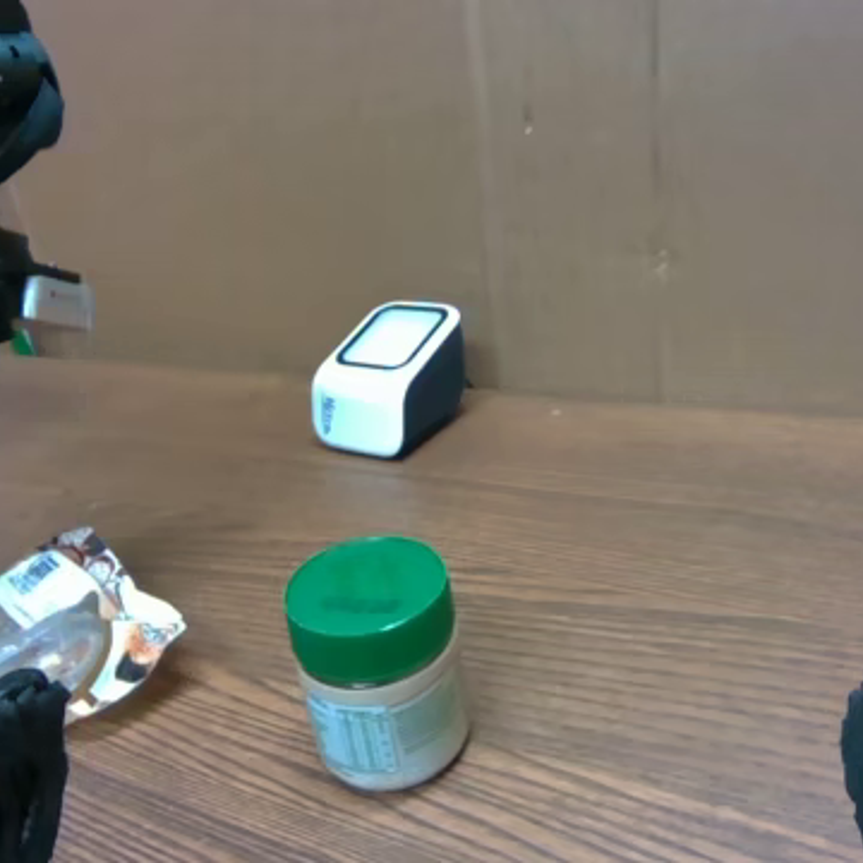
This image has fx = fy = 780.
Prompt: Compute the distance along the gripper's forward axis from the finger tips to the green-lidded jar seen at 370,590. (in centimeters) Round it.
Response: 18 centimeters from the fingertips.

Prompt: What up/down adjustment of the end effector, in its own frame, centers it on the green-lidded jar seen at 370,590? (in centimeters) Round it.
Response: Move 11 centimeters down.

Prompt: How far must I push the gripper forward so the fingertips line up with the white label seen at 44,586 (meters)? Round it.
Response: Approximately 0.25 meters.

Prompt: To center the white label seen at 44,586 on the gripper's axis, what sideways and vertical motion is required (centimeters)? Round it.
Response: Move 22 centimeters to the left and 17 centimeters down.

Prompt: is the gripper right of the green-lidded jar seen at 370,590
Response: yes

